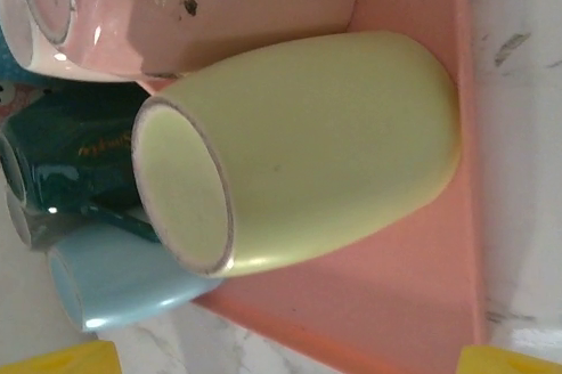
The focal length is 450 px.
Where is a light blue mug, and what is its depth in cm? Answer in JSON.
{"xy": [115, 277], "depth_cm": 27.4}
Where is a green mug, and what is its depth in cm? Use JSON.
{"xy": [284, 152], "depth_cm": 12.9}
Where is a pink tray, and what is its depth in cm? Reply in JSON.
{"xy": [385, 309], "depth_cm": 23.1}
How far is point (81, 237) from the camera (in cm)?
27.9
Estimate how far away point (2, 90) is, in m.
0.305
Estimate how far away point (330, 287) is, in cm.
25.8
